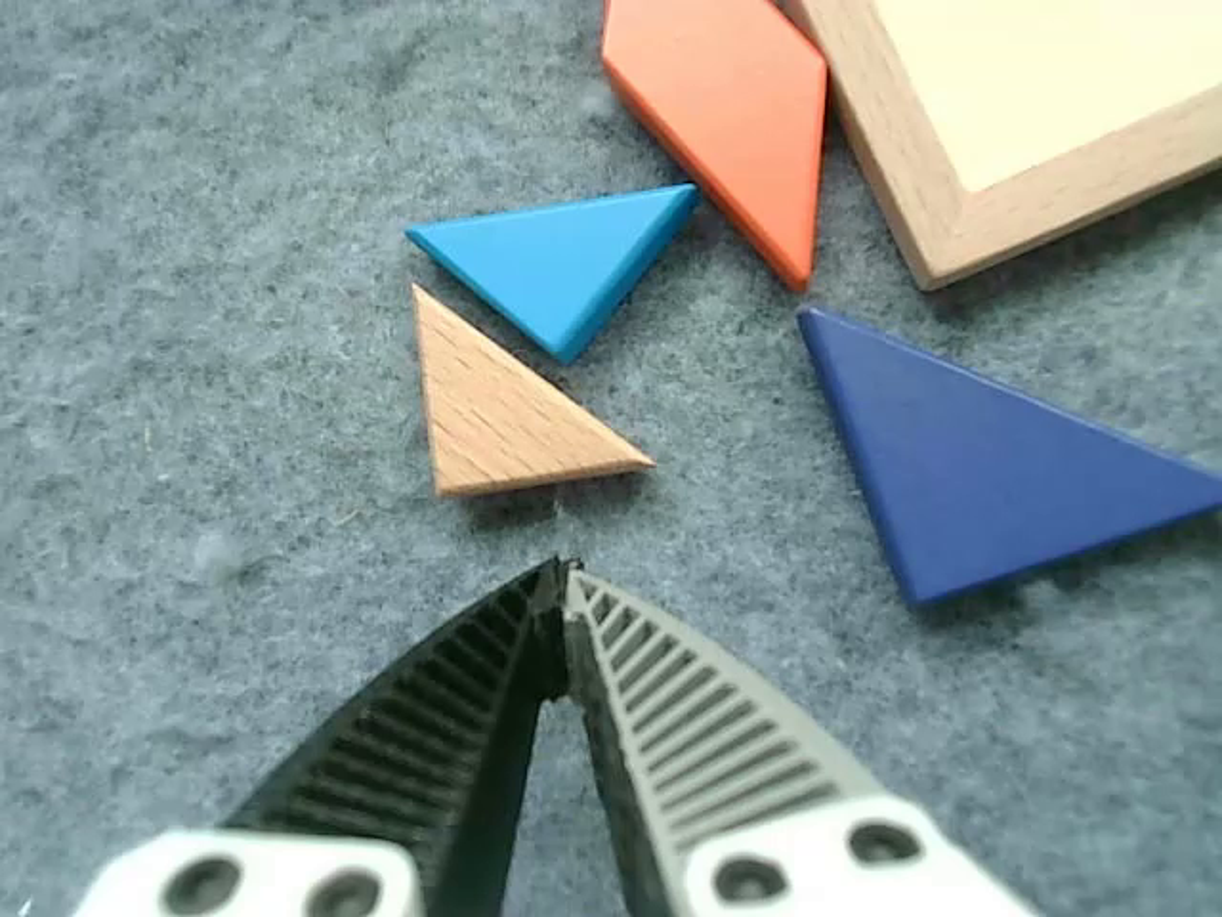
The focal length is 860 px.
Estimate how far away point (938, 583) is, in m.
0.121
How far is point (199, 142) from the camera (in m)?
0.157
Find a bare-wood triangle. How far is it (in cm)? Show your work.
Position in the image: (501, 409)
Endpoints: (445, 494), (536, 371)
Span in the image = sqrt((536 - 445)^2 + (494 - 371)^2) = 153 px
Real span ≈ 2.4 cm
Depth = focal length * real span / span in the image = 860 * 2.4 / 153 = 13.5 cm
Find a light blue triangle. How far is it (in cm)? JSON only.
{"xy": [556, 258], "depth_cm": 13.4}
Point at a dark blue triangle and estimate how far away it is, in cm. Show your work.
Position in the image: (993, 469)
Endpoints: (929, 602), (1017, 393)
Span in the image = sqrt((1017 - 929)^2 + (602 - 393)^2) = 227 px
Real span ≈ 3.2 cm
Depth = focal length * real span / span in the image = 860 * 3.2 / 227 = 12.1 cm
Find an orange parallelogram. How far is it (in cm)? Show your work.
Position in the image: (726, 106)
Endpoints: (680, 167), (813, 47)
Span in the image = sqrt((813 - 680)^2 + (167 - 47)^2) = 179 px
Real span ≈ 2.6 cm
Depth = focal length * real span / span in the image = 860 * 2.6 / 179 = 12.5 cm
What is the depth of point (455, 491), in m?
0.134
